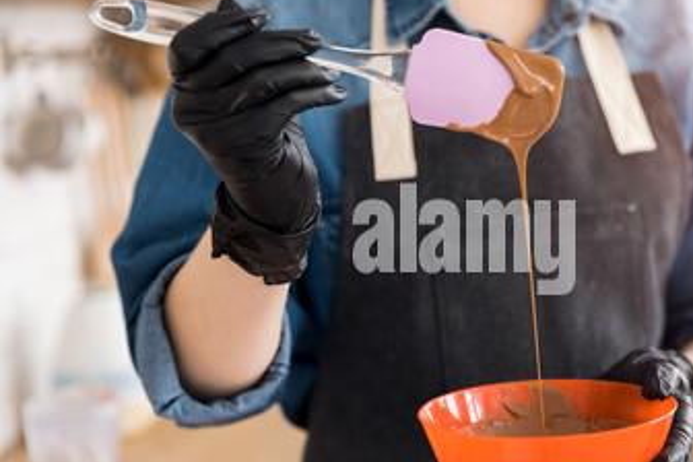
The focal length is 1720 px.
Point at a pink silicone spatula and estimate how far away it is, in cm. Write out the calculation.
Location: (415, 73)
Opposite edges: (89, 11), (510, 89)
Apparent size = sqrt((510 - 89)^2 + (89 - 11)^2) = 428 px
Physical size ≈ 27.7 cm
Depth = focal length * physical size / apparent size = 1720 * 27.7 / 428 = 111.3 cm
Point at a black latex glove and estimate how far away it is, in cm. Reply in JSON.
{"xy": [252, 133], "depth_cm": 101.2}
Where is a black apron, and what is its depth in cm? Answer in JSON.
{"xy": [489, 326], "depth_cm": 131.0}
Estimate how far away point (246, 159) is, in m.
1.031
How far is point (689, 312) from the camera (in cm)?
144.8
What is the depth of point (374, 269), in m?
1.309
